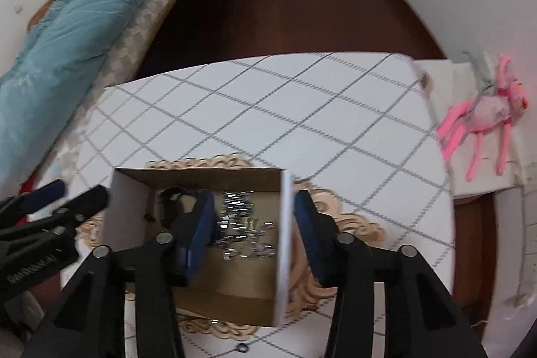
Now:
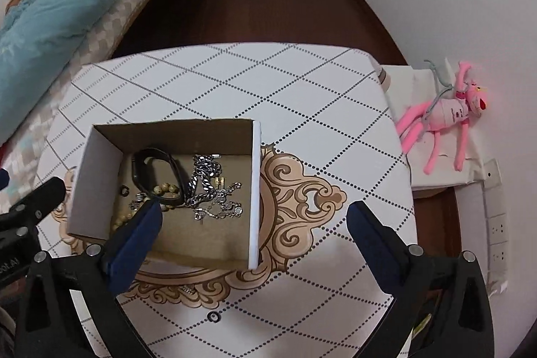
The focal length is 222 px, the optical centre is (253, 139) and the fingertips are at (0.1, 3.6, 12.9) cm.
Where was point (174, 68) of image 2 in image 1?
[199, 89]
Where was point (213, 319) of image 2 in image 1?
[241, 350]
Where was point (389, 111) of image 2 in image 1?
[434, 129]
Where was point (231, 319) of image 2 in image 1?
[259, 351]
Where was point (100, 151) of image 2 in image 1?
[125, 190]
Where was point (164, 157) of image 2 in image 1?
[192, 194]
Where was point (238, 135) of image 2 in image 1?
[265, 182]
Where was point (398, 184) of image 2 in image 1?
[440, 216]
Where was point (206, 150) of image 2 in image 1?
[237, 188]
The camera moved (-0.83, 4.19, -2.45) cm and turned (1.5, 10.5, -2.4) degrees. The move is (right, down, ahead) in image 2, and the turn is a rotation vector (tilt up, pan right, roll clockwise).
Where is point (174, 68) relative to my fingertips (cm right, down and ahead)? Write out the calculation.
Match in image 1: (199, 89)
Lens distortion: too large to triangulate
Depth by eye ~ 31.1 cm
Right of the camera ~ -12.0 cm
Down from the camera ~ -10.8 cm
Offset = (right, down, depth) - fingertips = (-12.0, -10.8, 31.1) - (0.1, 3.6, 12.9) = (-12.1, -14.4, 18.2) cm
If I closed now, would that point be between the fingertips? no
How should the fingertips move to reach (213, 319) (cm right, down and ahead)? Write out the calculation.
Match in image 1: (241, 350)
Lens distortion: too large to triangulate
Depth by eye ~ 16.3 cm
Right of the camera ~ -4.1 cm
Down from the camera ~ 17.9 cm
Offset = (right, down, depth) - fingertips = (-4.1, 17.9, 16.3) - (0.1, 3.6, 12.9) = (-4.2, 14.3, 3.4) cm
If I closed now, would that point be between the fingertips? no
